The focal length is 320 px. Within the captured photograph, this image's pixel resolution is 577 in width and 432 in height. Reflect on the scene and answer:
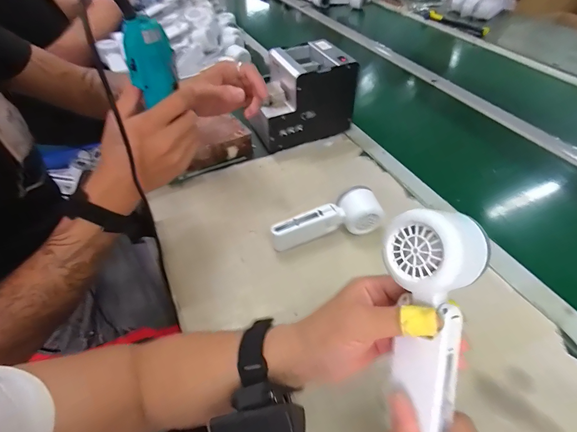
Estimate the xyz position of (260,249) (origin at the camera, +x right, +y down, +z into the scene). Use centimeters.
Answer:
(-4.1, 4.9, 47.0)

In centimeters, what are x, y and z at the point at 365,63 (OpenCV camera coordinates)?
(29.3, -58.1, 121.4)

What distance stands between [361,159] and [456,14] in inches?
39.87

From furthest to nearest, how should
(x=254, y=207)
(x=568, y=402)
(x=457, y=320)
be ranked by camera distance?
1. (x=254, y=207)
2. (x=568, y=402)
3. (x=457, y=320)

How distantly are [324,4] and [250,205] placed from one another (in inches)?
40.92

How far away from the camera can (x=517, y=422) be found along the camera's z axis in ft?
1.040

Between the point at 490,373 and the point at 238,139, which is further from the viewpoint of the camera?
the point at 238,139

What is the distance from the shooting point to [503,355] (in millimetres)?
355

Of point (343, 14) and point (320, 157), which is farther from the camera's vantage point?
point (343, 14)

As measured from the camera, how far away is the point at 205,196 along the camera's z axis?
0.543m

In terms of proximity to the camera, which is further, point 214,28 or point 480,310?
point 214,28

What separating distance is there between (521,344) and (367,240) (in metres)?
0.213

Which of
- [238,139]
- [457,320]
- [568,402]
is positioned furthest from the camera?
[238,139]

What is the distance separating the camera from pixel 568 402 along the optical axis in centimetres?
32.7

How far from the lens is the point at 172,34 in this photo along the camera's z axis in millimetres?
873

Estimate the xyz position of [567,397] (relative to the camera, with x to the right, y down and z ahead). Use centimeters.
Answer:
(28.9, 18.8, 33.0)

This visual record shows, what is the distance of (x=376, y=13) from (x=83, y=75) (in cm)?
117.5

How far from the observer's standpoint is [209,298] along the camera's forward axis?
0.415 meters

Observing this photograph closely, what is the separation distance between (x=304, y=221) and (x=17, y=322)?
13.85 inches

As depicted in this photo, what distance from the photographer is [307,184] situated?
0.571m

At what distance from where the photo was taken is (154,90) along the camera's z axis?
361 millimetres

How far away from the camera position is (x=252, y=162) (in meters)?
0.602

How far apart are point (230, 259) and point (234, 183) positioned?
0.163 metres
